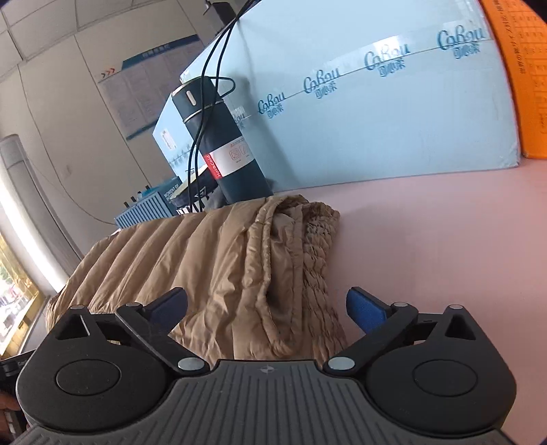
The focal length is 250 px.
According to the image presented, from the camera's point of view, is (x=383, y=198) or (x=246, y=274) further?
(x=383, y=198)

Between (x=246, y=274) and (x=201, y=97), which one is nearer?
(x=246, y=274)

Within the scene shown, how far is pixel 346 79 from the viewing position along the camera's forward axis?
24.3 cm

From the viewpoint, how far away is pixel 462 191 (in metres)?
0.20

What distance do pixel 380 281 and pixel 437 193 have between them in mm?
127

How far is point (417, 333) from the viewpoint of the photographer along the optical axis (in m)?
0.07

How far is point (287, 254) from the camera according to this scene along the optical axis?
0.17 metres

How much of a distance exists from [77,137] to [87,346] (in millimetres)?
2438

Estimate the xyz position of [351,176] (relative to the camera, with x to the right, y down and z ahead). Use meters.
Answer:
(0.117, -0.068, 0.328)

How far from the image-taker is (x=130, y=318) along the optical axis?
0.07 meters

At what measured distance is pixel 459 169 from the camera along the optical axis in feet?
0.72

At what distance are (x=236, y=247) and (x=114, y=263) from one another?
0.579ft

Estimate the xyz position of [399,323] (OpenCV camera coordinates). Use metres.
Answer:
(0.044, 0.032, 0.071)

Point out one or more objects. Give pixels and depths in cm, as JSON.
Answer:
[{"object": "dark flask", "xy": [225, 147], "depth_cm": 33.2}, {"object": "pale blue cartons", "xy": [376, 113], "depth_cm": 24.9}]

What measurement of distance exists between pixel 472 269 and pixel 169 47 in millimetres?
2879

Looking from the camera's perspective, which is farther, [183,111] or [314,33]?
[183,111]

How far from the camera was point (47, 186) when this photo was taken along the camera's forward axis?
1594 mm

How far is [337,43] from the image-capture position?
0.720ft
